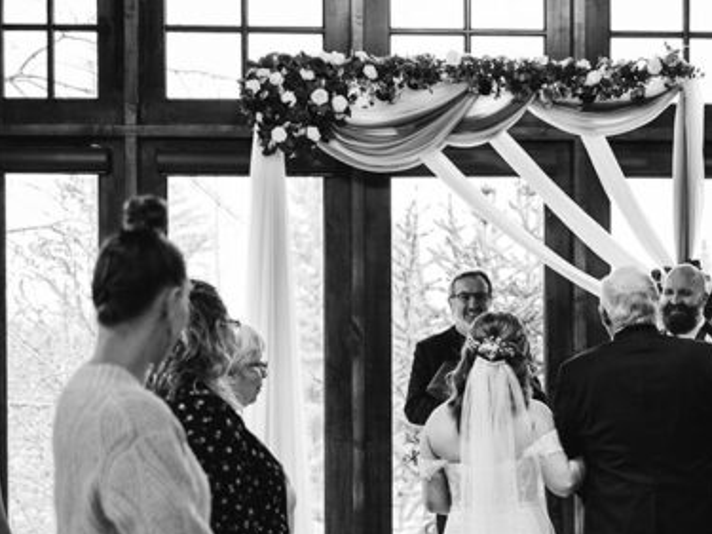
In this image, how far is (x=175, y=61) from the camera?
9.51m

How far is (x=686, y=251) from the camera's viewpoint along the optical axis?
899 centimetres

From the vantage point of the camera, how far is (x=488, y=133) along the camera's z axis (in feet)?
29.5

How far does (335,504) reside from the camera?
9.26 meters

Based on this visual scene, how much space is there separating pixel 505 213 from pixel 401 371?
97 cm

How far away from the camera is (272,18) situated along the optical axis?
9.54 metres

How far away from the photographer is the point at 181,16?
9.52m

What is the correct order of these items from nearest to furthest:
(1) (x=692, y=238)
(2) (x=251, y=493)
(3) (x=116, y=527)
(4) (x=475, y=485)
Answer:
(3) (x=116, y=527) < (2) (x=251, y=493) < (4) (x=475, y=485) < (1) (x=692, y=238)

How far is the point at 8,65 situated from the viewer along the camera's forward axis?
31.1 ft

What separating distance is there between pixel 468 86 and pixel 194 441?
516 centimetres

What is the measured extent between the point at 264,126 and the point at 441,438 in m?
4.16

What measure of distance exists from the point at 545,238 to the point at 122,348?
21.0ft

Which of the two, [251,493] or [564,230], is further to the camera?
[564,230]

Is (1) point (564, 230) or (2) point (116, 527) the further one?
(1) point (564, 230)

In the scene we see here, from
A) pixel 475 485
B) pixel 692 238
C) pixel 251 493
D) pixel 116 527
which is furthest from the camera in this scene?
pixel 692 238

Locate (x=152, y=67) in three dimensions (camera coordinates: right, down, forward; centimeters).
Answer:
(-101, -99, 947)

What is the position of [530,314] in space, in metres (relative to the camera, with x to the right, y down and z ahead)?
(0.90, 0.24, 9.46)

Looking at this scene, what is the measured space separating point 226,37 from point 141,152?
731mm

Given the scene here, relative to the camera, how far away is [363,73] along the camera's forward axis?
29.4ft

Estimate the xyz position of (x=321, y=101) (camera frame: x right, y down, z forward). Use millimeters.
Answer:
(-155, -775, 8846)

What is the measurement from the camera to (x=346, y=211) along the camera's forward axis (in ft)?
30.9

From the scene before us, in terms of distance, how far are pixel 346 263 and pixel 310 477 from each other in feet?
3.67

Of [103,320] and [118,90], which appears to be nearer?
[103,320]
